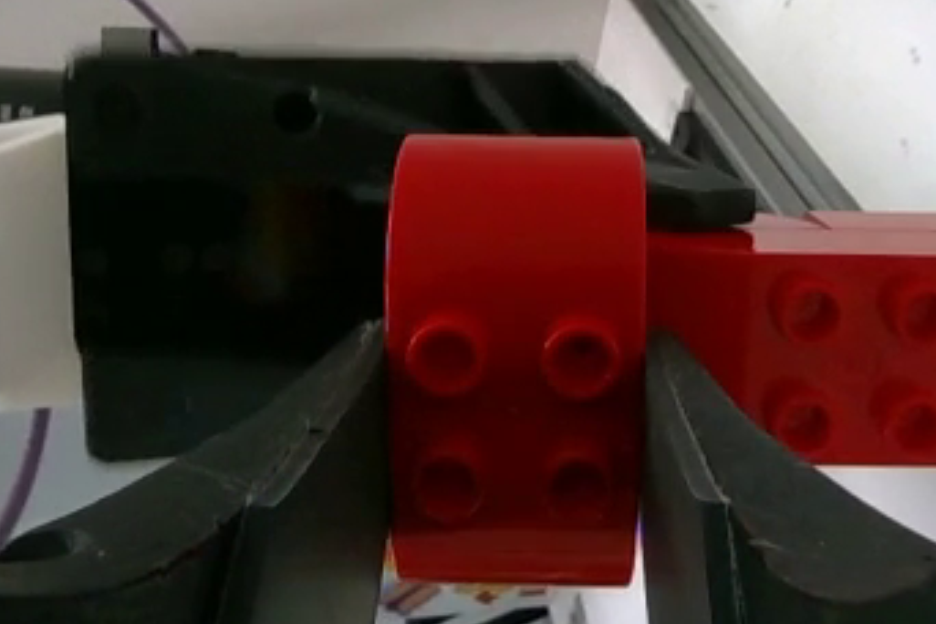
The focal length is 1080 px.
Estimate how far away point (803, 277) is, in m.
0.146
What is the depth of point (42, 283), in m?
0.203
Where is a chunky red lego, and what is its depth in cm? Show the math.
Position in the image: (515, 264)
Edges: (515, 138), (515, 581)
Span in pixels = 581 - 138 = 443 px
True span ≈ 5.6 cm
Distance = focal length · true span / span in pixels = 1080 · 5.6 / 443 = 13.7 cm
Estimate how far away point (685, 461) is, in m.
0.093
